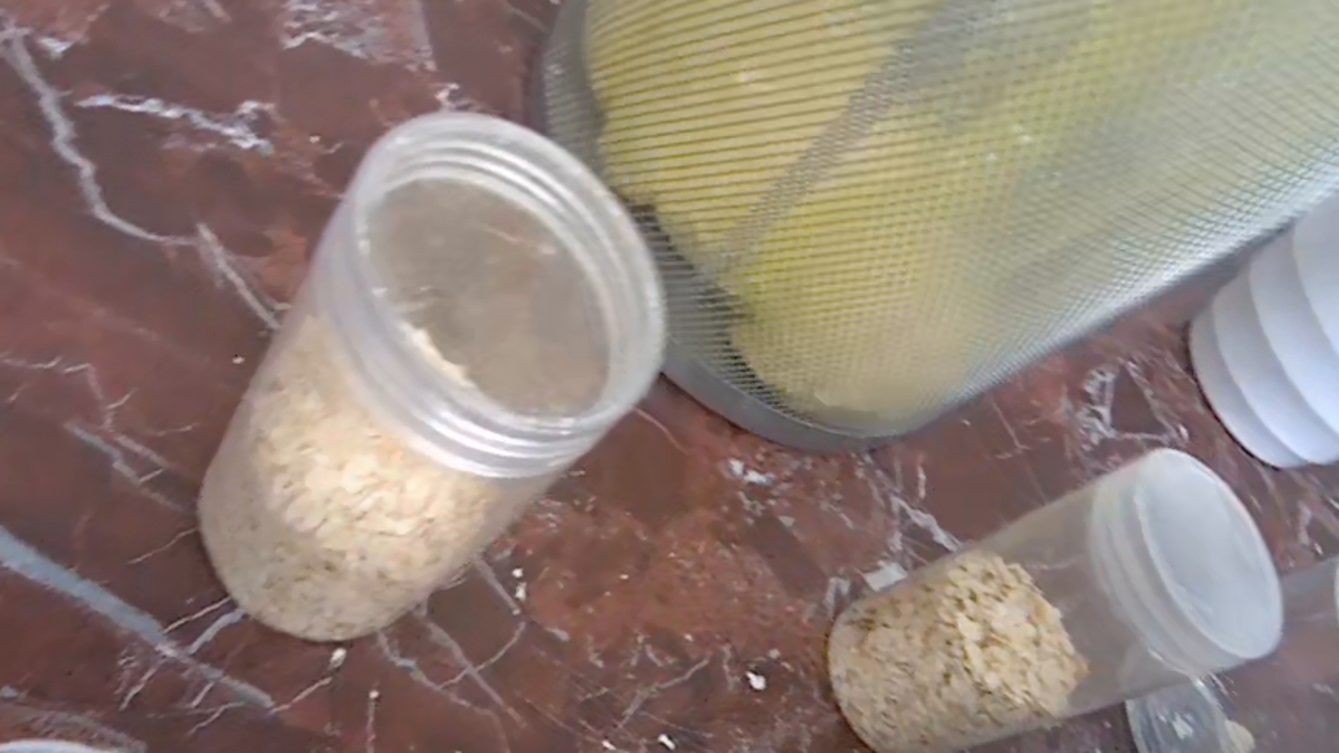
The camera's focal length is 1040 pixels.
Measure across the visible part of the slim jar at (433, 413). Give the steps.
Physical size ≈ 12.4 cm
Opposite edges: (321, 639), (565, 151)
Size in pixels = √((565 - 321)² + (639 - 151)²) = 546 px
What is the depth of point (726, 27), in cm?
30.0
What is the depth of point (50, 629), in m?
0.243
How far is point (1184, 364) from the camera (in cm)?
56.2
